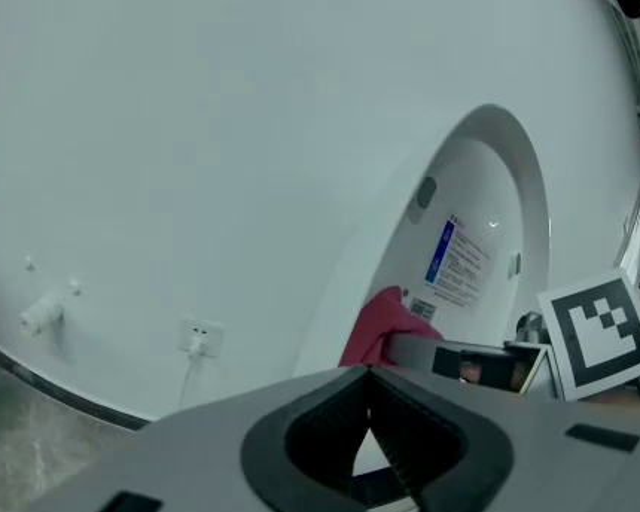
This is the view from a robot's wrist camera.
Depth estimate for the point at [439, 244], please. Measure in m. roughly 0.241 metres
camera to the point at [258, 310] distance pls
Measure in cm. roughly 42.6 centimetres
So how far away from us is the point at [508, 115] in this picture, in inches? roughly 8.0 inches
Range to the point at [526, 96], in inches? roughly 14.1 inches
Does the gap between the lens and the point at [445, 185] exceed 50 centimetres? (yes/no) no
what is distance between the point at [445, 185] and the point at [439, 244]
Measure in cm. roughly 7.2 centimetres
